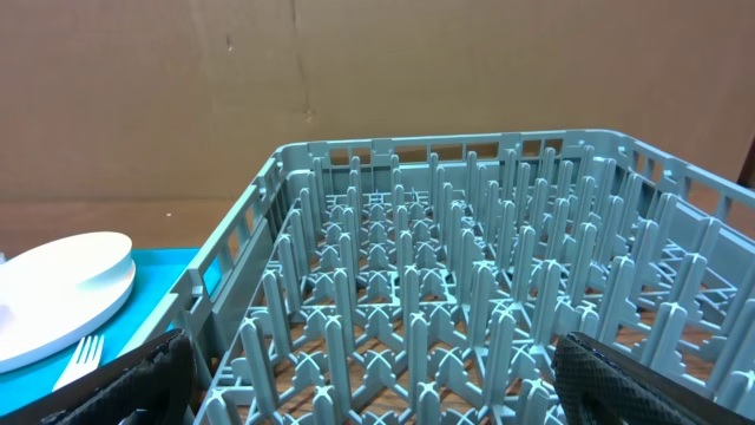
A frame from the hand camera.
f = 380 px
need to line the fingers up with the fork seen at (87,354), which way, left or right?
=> left
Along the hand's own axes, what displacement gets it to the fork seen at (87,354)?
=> Left: 24.9 centimetres; down: 17.9 centimetres; forward: 17.3 centimetres
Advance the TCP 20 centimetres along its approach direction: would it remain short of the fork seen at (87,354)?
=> Nope
